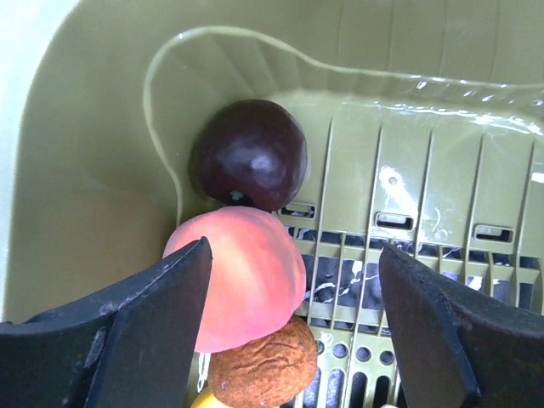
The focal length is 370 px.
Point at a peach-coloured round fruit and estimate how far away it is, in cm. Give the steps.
Position in the image: (257, 280)
Opposite edges: (217, 210), (259, 338)
Span in the image = √((259 − 217)² + (338 − 210)²) = 135 px
Real span ≈ 6.7 cm
Distance = focal length × real span ÷ span in the image = 370 × 6.7 ÷ 135 = 18.4 cm
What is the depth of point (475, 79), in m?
0.191
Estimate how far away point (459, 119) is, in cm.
23.3
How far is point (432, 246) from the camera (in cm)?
24.1
